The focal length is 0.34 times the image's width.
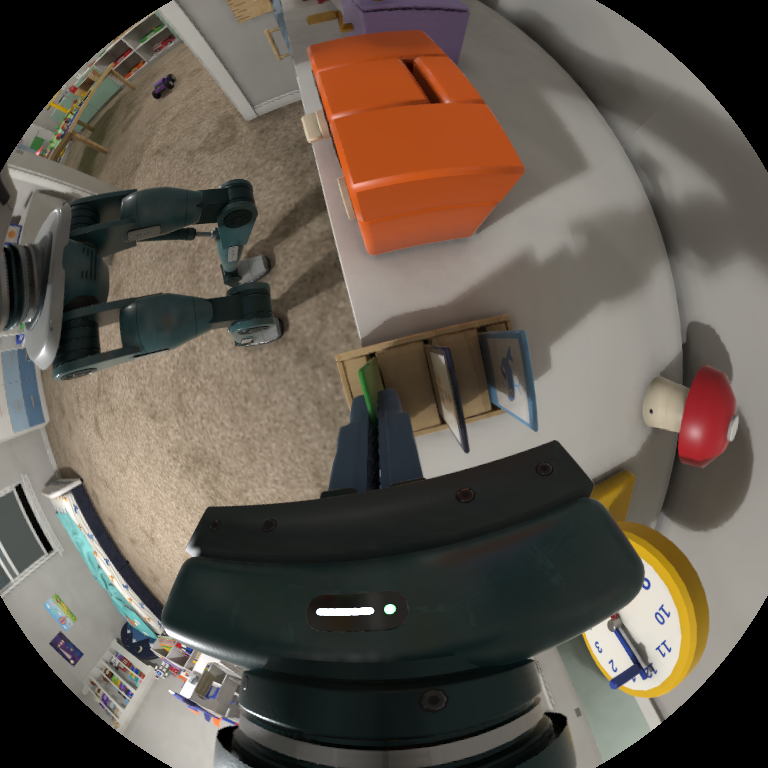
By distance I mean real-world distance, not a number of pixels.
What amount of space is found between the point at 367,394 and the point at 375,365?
0.215ft

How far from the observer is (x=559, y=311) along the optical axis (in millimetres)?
196

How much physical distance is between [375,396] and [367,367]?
0.02 meters

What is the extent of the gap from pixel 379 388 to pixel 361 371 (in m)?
0.05

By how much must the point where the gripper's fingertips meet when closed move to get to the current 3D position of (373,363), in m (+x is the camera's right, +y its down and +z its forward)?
(-0.003, -0.027, 0.020)

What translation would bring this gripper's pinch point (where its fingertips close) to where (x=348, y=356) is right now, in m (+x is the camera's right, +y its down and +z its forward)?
(-0.021, -0.032, 0.029)

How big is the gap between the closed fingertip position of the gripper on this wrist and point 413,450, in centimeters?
6.1

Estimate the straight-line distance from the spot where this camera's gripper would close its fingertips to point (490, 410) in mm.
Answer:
89

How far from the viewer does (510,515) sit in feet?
0.15

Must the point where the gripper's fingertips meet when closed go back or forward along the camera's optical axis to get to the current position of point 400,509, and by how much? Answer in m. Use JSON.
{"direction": "back", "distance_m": 0.096}

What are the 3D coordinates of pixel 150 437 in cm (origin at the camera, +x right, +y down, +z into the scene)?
(-131.0, 30.0, 105.2)

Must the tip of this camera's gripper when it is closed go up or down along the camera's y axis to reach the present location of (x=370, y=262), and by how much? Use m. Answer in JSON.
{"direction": "up", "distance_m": 0.110}

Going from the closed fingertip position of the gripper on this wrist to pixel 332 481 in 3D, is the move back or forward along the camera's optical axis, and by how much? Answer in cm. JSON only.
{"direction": "back", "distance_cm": 6.4}

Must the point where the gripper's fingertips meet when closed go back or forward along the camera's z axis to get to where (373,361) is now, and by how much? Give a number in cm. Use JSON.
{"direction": "forward", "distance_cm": 2.4}

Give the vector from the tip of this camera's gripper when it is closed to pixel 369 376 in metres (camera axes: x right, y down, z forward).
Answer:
(-0.004, -0.017, -0.018)

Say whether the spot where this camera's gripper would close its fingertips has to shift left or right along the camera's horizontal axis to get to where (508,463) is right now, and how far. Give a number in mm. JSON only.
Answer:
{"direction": "right", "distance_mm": 35}

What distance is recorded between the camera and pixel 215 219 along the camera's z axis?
0.46 m

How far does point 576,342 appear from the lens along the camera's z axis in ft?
0.66

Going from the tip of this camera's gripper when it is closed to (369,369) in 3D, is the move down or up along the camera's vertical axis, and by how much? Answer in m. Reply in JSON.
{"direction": "up", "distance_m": 0.021}

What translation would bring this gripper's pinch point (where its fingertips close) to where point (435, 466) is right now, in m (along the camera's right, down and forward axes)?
(0.049, 0.060, 0.070)
